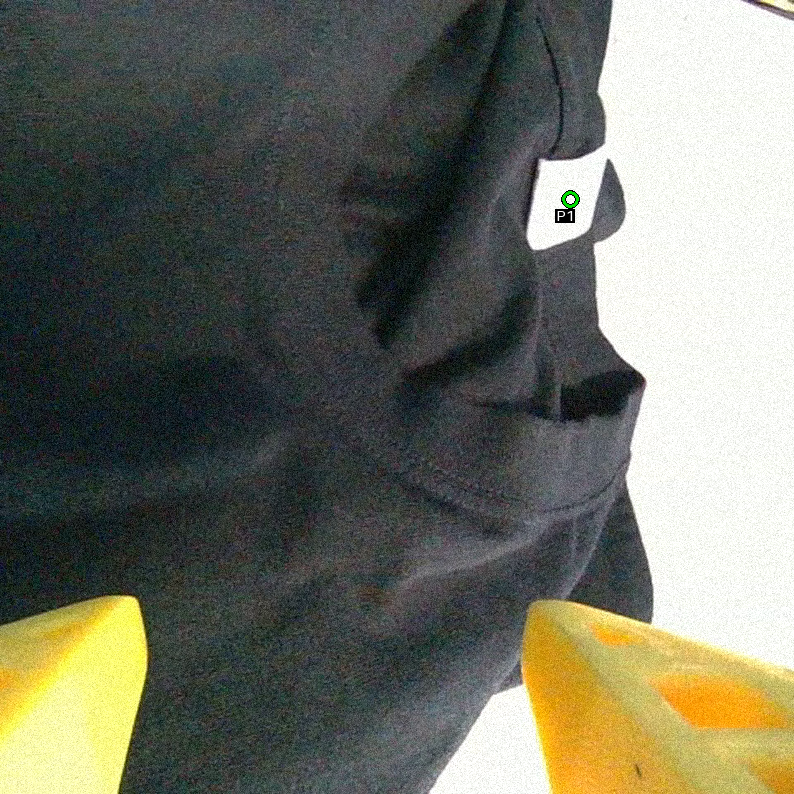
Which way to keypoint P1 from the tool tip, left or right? right
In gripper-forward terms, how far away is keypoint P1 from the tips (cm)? 17.1
